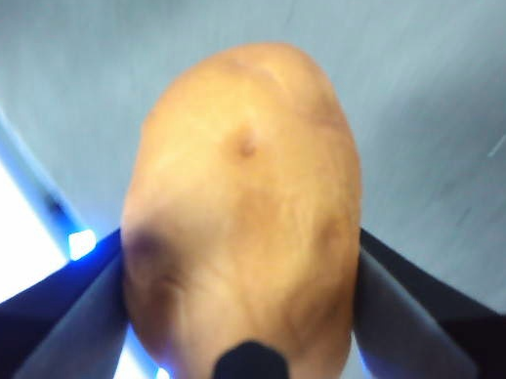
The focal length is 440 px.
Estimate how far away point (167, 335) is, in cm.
8.7
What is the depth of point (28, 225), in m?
0.379
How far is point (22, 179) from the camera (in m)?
0.381
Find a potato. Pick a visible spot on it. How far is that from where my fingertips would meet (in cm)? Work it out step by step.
Where the fingertips would meet: at (244, 228), depth ≈ 13.4 cm
Potato: at (243, 213), depth ≈ 8.6 cm
Forward = object depth - fingertip depth = 8.6 - 13.4 = -4.8 cm
Right of the fingertips ≈ 0.0 cm
Down from the fingertips ≈ -1.2 cm
Total distance = √(forward² + right² + down²) = √((-4.8)² + 0.0² + (-1.2)²) = 4.9 cm
